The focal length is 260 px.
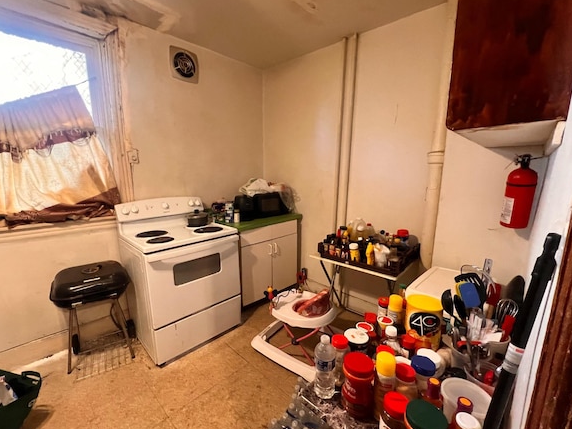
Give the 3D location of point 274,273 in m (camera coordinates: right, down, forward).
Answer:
(-0.12, 0.58, 2.50)

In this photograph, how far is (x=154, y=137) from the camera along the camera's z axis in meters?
2.08

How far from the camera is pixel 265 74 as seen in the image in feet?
9.15

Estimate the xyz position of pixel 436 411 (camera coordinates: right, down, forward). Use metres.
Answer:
(0.34, 0.44, 0.58)

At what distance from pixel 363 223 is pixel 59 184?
7.26 ft

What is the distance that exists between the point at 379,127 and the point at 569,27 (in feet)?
4.80

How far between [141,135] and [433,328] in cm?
224

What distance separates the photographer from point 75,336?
1755 millimetres

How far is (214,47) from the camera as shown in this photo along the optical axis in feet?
7.47

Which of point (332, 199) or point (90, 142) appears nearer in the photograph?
point (90, 142)

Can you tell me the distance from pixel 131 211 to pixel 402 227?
2121 millimetres

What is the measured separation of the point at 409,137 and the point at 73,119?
7.82 ft

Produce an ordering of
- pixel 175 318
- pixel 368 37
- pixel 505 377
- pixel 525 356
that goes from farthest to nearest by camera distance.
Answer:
pixel 368 37, pixel 175 318, pixel 525 356, pixel 505 377

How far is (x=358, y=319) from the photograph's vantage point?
2.26 metres

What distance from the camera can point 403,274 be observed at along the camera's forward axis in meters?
1.78

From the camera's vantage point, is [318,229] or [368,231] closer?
[368,231]

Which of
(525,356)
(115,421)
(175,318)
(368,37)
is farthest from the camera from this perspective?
(368,37)

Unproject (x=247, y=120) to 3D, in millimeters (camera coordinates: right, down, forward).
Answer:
(-414, -995, 2728)

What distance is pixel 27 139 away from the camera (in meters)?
1.56

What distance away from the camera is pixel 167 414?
4.44 feet

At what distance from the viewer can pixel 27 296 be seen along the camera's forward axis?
162cm

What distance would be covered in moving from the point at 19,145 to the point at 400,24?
2.66 m

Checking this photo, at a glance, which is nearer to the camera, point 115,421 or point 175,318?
point 115,421
